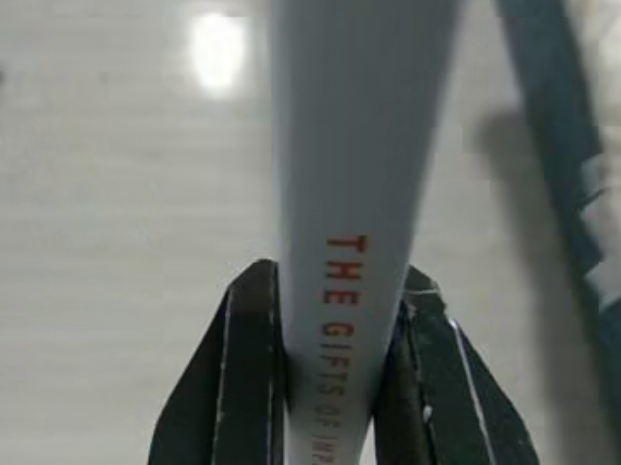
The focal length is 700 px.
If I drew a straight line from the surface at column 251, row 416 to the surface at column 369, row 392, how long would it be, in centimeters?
2.0 centimeters
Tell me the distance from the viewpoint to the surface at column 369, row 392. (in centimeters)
8.6 centimeters
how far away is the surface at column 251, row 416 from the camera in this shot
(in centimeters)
7.1 centimeters
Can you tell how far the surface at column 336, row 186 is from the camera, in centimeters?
6.0 centimeters
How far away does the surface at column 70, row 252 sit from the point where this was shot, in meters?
0.876 meters
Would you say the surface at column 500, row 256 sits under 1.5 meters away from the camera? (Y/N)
Y
